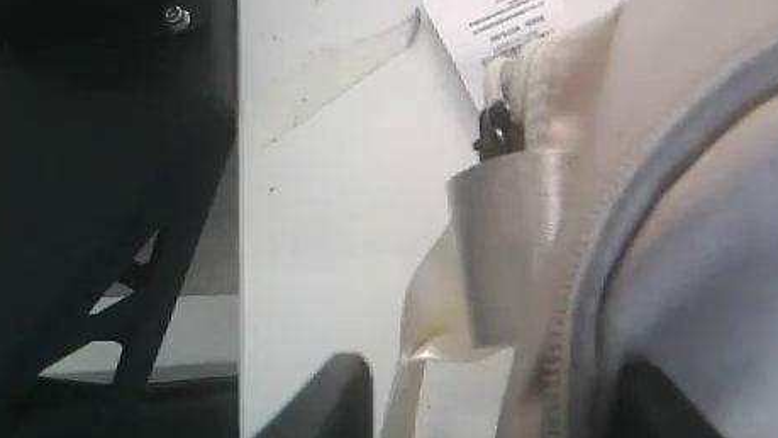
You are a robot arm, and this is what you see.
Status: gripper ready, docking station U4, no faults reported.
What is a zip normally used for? opening and closing fabric items
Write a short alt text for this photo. A close view of a beige zipped fabric item lying on a white surface beside a dark frame.
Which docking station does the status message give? The status message gives docking station U4.
Determine if the end effector, advanced 0.1 m along its pointing direction, would still be short of the white paper label located at 495,19. Reply YES or NO. YES
am I lined up on the white paper label located at 495,19 to within 0.01 m
Reply YES or NO. NO
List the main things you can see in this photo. beige fabric item with zip, printed white label, white surface, black frame
